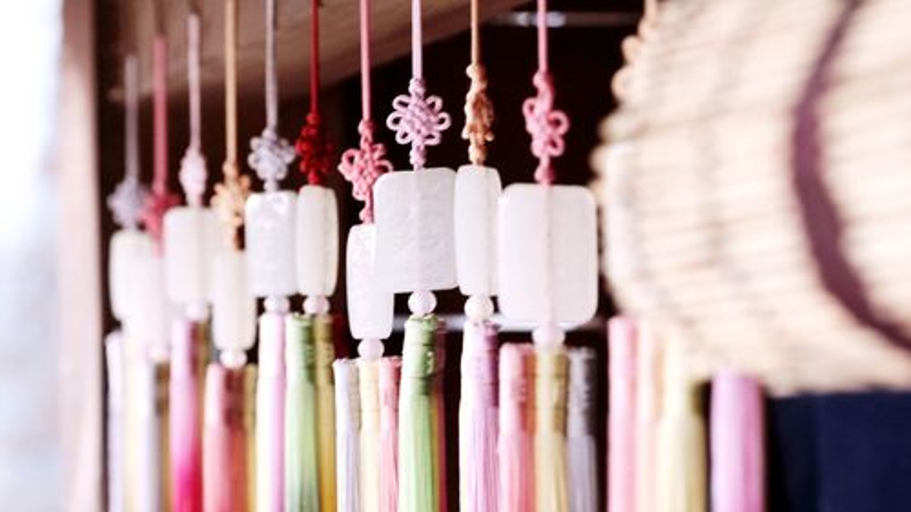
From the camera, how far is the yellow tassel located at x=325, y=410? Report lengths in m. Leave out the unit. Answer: 0.718
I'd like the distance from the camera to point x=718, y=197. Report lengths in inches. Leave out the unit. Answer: 21.0
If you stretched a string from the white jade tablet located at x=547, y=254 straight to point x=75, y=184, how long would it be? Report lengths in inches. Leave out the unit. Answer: 11.7
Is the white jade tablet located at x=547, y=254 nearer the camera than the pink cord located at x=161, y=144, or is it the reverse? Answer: white jade tablet
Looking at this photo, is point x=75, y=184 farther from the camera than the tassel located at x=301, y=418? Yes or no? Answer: yes
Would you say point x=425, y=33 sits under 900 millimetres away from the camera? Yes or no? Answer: yes
